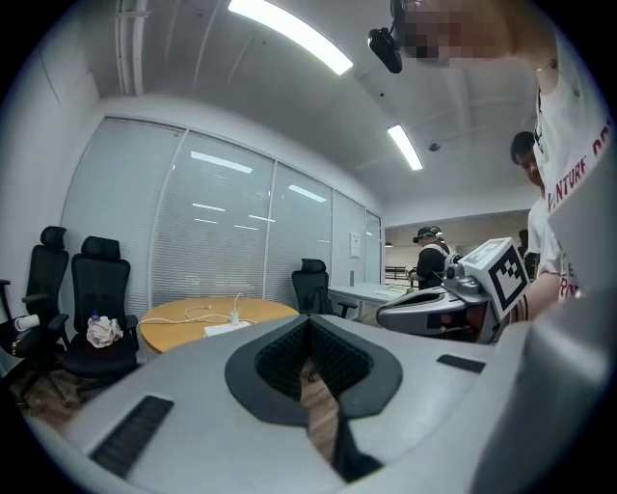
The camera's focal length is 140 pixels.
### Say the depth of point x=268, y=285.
Roughly 1519 millimeters.

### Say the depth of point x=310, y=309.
Roughly 1403 millimeters.

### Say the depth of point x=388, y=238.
Roughly 4950 millimeters.

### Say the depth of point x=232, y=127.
Roughly 1328 millimeters.

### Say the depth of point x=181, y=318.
Roughly 596 millimeters.

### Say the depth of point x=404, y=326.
Roughly 130 millimeters.

